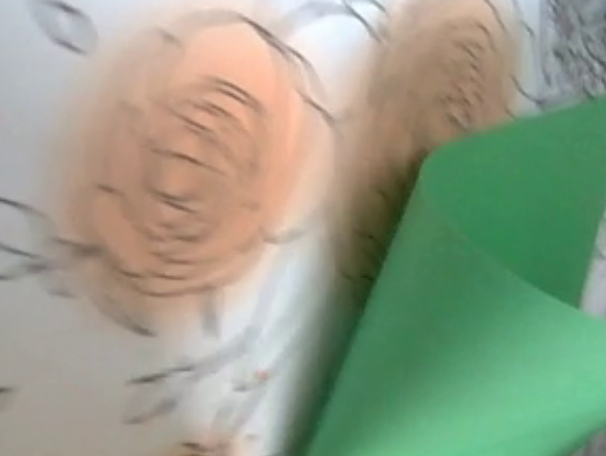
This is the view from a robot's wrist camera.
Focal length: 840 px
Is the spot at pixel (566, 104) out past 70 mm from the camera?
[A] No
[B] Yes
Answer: [B] Yes
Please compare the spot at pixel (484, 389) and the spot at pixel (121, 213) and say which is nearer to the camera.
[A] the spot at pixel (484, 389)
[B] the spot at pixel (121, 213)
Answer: [B] the spot at pixel (121, 213)
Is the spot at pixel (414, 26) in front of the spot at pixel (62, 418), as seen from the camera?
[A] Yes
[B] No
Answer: [B] No
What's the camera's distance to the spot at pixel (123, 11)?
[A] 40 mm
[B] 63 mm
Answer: [B] 63 mm
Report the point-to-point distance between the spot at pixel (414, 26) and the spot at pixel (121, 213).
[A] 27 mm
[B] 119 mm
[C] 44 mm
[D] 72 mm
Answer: [C] 44 mm
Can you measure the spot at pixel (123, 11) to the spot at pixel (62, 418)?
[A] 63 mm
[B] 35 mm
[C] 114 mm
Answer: [B] 35 mm
